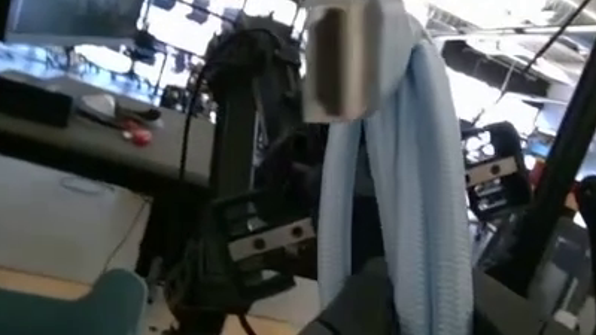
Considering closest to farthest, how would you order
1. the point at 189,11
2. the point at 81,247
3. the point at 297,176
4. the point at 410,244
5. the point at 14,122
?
the point at 410,244 → the point at 297,176 → the point at 14,122 → the point at 81,247 → the point at 189,11

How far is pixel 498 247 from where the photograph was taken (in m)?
0.59

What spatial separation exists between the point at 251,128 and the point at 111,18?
2.244 ft

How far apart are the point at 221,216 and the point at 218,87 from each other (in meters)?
0.33

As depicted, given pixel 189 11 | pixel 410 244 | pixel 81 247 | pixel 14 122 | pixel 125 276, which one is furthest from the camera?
pixel 189 11

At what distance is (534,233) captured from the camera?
1.869ft

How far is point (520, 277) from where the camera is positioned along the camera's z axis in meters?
0.58

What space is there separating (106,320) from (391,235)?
1.461ft

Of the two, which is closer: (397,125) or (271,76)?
(397,125)

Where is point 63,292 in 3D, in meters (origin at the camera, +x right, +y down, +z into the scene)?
(-0.225, 0.122, 0.499)

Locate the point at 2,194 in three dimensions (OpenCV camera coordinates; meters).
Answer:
(-1.623, 0.155, 2.931)

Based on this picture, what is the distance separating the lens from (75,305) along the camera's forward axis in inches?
19.02

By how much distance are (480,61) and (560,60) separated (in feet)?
2.55

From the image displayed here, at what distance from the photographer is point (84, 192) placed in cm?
328.7

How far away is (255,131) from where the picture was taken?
1.855ft

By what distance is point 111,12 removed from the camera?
3.557 feet

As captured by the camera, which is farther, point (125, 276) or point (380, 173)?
point (125, 276)

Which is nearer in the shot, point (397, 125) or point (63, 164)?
point (397, 125)

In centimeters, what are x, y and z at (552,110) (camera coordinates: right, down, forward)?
(250.0, -56.6, 447.4)

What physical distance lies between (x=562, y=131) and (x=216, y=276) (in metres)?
0.44

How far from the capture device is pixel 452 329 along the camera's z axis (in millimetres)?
75

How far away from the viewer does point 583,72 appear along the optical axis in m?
0.55

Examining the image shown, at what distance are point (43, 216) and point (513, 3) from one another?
404.6 centimetres
